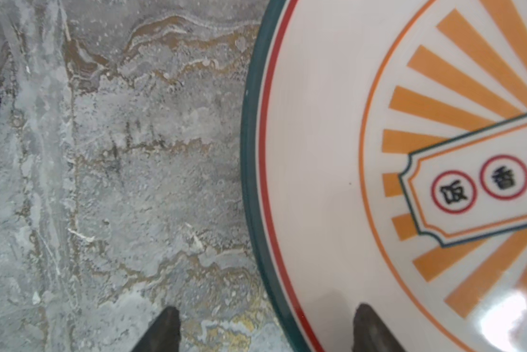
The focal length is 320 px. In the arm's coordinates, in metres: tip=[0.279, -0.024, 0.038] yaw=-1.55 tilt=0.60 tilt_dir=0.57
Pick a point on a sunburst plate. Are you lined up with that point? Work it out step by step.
Sunburst plate: pixel (522, 157)
Where the gripper would land, going straight down: (282, 309)
Error right in the image ≈ 0.072 m
Error up in the image ≈ 0.048 m
Image right, in the arm's axes = (cos(yaw), sin(yaw)) = (cos(-1.55), sin(-1.55)) = (0.021, -1.000)
Image up, in the arm's axes = (-sin(yaw), cos(yaw)) = (1.000, 0.021)
Move = error right × image right + error up × image up = 0.072 × (0.021, -1.000) + 0.048 × (1.000, 0.021) = (0.050, -0.071) m
Target = tip + move = (0.279, -0.024) + (0.050, -0.071) = (0.329, -0.095) m
Length of the move = √(0.050² + (-0.071)²) = 0.087 m
Lined up (within 0.02 m)? 0.087 ≥ 0.02, so no
